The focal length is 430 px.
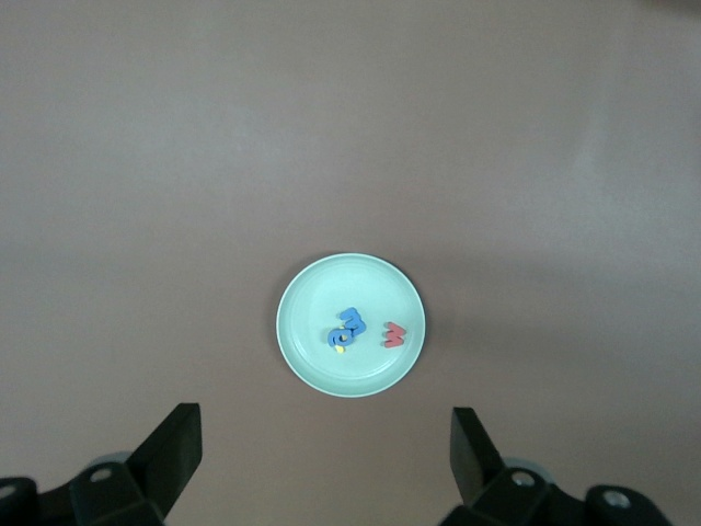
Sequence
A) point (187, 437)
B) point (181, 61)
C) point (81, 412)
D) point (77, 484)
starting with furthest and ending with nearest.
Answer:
point (81, 412) > point (181, 61) > point (187, 437) > point (77, 484)

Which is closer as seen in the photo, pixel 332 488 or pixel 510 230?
pixel 510 230

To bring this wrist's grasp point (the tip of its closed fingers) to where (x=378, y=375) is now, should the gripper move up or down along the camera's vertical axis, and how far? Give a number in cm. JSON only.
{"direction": "down", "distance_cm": 8.8}

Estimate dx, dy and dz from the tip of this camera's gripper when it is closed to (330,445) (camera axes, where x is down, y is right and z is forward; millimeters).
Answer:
(199, -25, 457)

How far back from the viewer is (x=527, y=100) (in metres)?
0.550

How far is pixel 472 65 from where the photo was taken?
0.543 meters

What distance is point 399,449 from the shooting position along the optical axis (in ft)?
2.043

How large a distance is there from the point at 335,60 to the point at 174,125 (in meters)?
0.226

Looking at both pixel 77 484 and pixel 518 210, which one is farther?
pixel 518 210

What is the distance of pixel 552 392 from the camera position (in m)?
0.611

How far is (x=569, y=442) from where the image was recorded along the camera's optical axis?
62.3 cm

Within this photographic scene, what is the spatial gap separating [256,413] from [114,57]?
0.515 m

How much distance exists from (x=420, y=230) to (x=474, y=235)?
0.246 ft

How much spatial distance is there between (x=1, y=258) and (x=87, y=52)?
0.301m

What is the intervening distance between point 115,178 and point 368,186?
338 mm

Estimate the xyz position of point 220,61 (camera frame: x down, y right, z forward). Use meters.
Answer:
(-0.264, -0.171, 0.542)

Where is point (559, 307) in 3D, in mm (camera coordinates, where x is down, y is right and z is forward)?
(56, 287, 592)

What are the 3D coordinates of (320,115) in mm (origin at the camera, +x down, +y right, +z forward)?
(-198, -44, 552)

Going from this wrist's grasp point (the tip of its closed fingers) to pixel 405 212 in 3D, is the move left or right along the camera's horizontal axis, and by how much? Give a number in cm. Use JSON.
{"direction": "right", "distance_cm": 8.0}

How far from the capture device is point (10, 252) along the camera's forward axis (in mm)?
576

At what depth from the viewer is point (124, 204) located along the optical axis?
568mm

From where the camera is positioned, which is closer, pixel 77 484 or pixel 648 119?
pixel 77 484

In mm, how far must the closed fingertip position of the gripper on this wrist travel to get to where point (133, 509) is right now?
87

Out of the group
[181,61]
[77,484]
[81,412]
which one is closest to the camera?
[77,484]

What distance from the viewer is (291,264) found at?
1.906 feet

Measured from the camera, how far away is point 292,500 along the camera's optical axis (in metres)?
0.634

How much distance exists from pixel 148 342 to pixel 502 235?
51.4 cm
